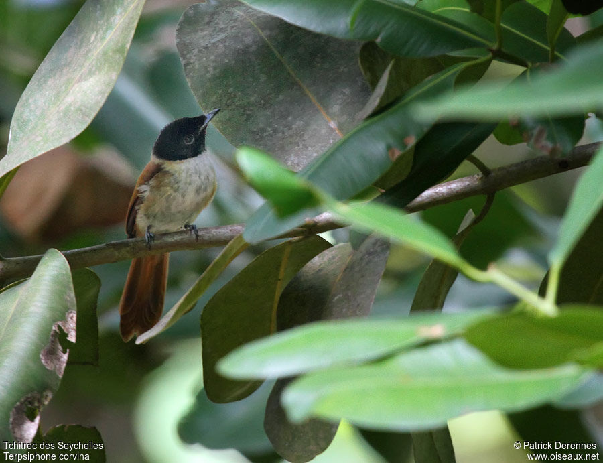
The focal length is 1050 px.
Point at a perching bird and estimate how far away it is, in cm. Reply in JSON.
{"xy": [163, 213], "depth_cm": 67.6}
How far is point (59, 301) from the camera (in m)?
0.41
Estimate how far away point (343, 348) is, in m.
0.32
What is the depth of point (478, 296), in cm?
62.9
